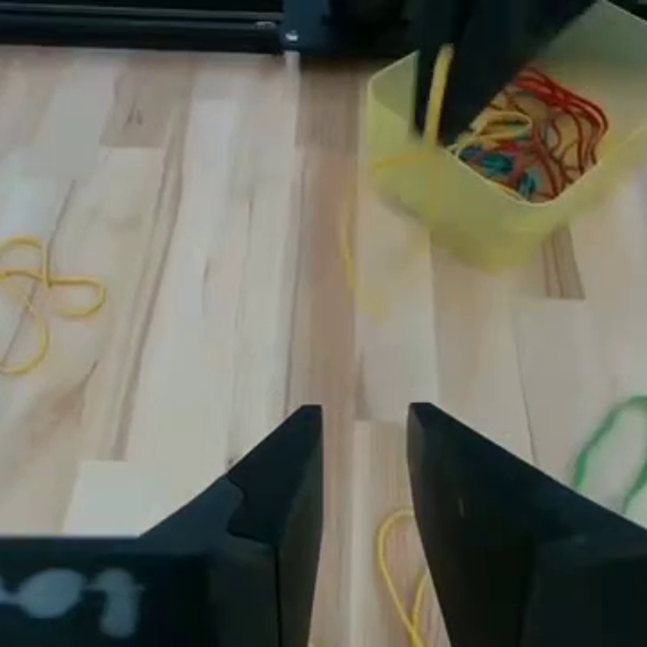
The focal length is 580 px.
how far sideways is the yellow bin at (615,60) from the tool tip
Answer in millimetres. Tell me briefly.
193 millimetres to the right, more or less.
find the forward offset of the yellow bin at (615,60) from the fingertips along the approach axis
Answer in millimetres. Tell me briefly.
342 millimetres along the approach axis.
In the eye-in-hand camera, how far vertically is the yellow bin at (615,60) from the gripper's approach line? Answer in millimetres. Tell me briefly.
Shift 95 millimetres up to line up.
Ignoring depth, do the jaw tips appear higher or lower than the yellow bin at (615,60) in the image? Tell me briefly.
The jaw tips are lower in the image.
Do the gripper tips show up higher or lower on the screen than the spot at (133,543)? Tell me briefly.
The gripper tips are higher in the frame.
